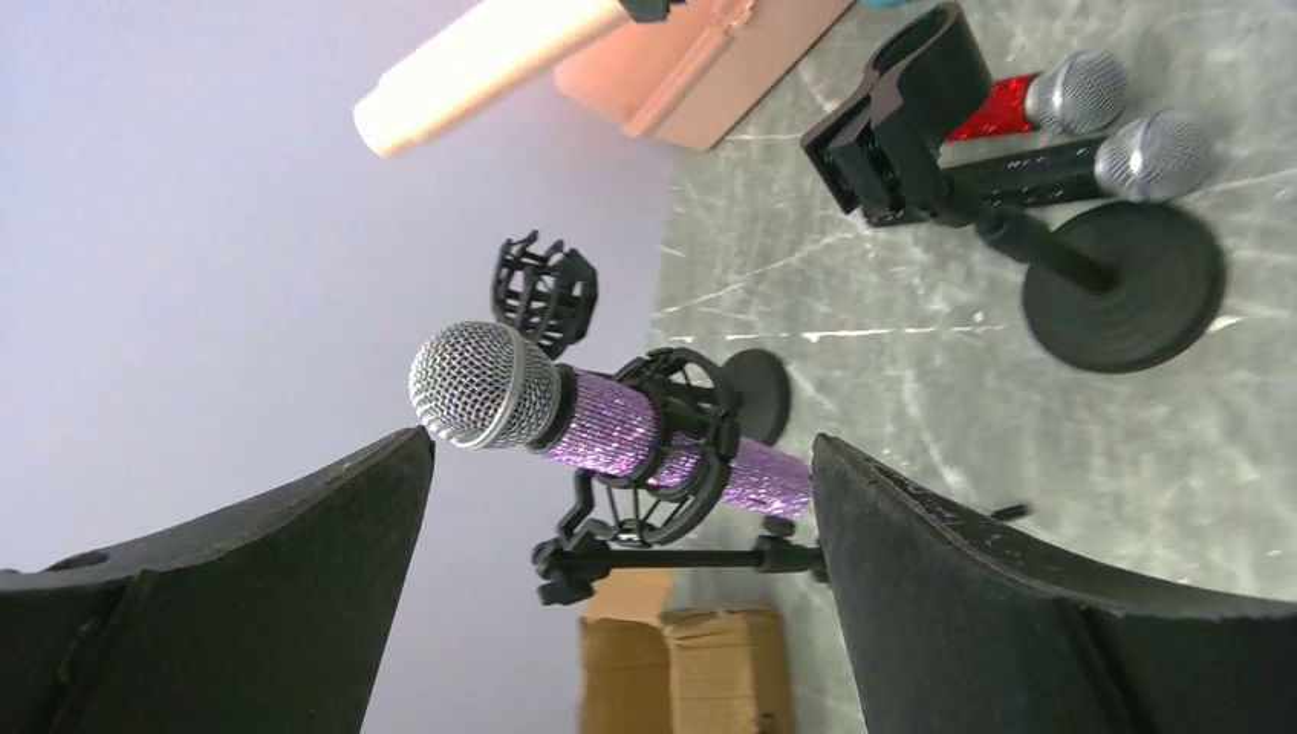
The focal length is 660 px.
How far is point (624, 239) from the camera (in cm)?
85.1
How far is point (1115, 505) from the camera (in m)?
0.400
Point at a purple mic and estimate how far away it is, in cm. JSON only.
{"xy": [497, 398], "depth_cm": 24.3}
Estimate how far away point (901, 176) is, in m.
0.275
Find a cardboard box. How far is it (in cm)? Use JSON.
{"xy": [687, 665], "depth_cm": 51.4}
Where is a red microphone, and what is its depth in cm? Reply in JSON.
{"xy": [1065, 100], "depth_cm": 42.3}
